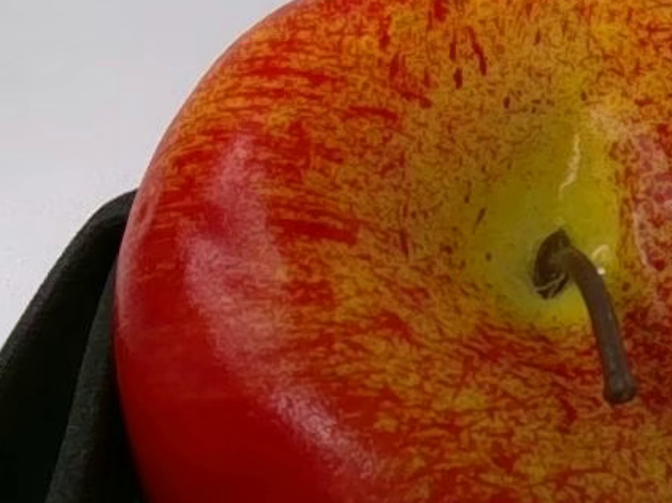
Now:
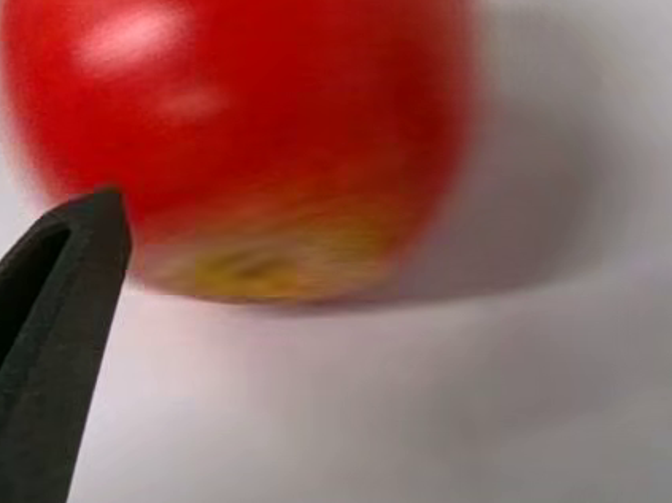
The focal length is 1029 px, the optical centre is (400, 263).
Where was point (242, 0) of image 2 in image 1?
moved
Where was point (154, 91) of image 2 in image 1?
moved
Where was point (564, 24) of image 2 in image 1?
hidden
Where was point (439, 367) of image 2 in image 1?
hidden
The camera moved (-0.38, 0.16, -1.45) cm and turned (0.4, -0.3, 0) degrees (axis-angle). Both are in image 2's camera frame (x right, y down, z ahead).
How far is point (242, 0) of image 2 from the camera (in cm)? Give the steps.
In image 1: it moved, so can't triangulate
Estimated depth ≈ 13.7 cm
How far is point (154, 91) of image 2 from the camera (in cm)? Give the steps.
In image 1: it moved, so can't triangulate
Estimated depth ≈ 13.9 cm
